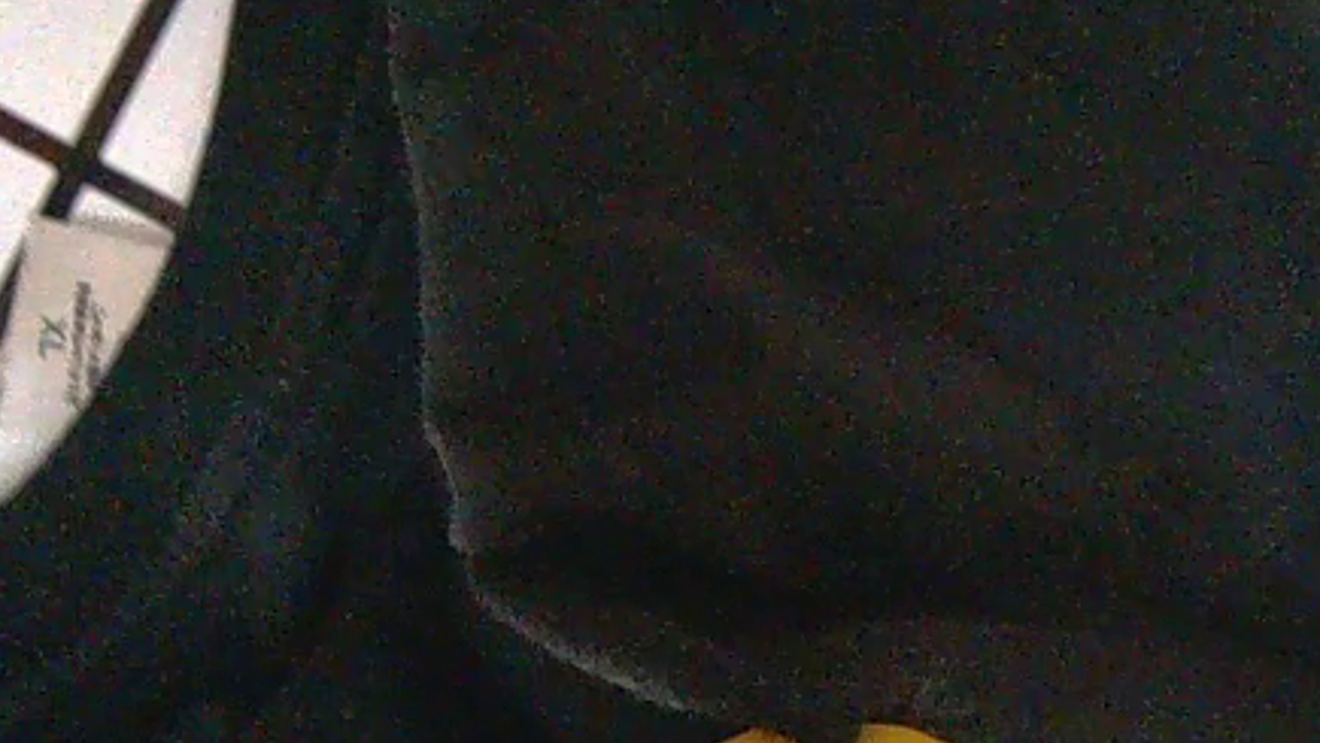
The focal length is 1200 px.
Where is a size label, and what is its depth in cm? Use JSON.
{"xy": [86, 280], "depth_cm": 16.1}
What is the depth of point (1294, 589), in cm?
15.9
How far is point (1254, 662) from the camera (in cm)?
15.5
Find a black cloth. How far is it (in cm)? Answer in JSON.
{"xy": [902, 274], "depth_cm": 15.0}
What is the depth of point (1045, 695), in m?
0.136
